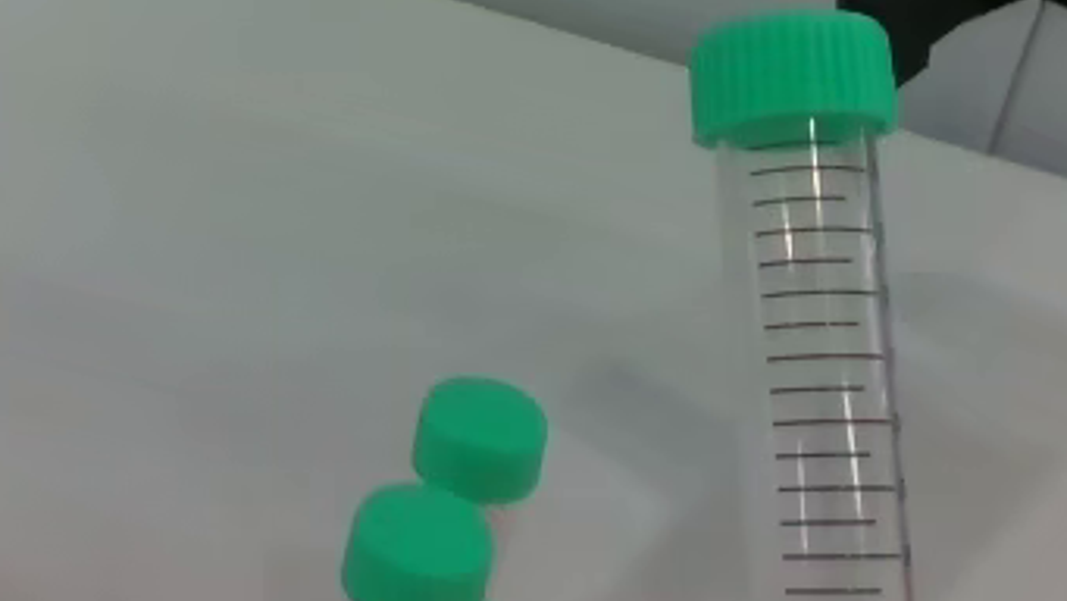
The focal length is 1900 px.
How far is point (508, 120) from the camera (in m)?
0.705
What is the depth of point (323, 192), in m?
0.620
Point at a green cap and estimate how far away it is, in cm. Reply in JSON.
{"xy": [420, 546], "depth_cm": 26.8}
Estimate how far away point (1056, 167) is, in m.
0.785
